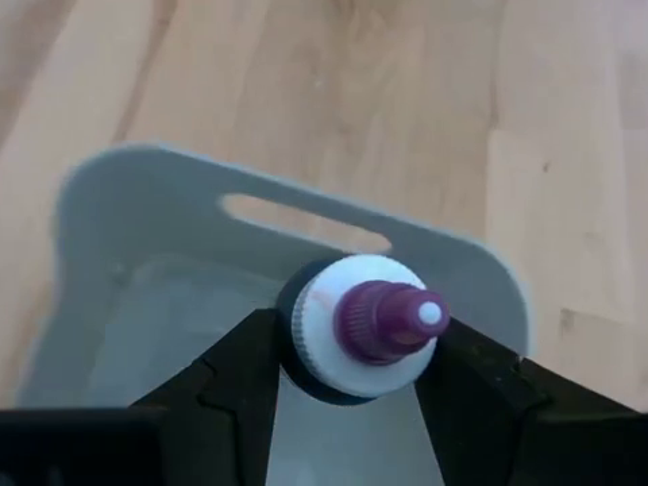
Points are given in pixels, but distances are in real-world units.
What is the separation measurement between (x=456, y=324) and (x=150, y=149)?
8.4 cm

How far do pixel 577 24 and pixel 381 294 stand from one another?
31.8 centimetres

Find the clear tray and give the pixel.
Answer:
(138, 257)

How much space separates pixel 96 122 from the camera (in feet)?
0.628

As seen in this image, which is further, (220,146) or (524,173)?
(524,173)

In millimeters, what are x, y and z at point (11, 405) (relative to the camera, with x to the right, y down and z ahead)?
(-112, 58, 152)

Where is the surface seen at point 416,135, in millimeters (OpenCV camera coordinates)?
(49, -57, 239)

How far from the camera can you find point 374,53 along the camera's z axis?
24.7 cm

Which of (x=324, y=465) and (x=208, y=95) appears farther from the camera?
(x=208, y=95)

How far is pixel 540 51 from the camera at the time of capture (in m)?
0.286

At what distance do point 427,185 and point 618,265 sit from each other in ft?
0.397

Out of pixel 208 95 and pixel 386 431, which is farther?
pixel 208 95

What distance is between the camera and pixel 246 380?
0.069 meters

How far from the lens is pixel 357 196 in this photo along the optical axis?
8.57 inches

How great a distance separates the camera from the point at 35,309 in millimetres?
164

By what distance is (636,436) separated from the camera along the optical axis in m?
0.043

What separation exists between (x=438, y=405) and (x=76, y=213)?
10.7 cm

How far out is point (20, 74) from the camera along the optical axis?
0.188 m
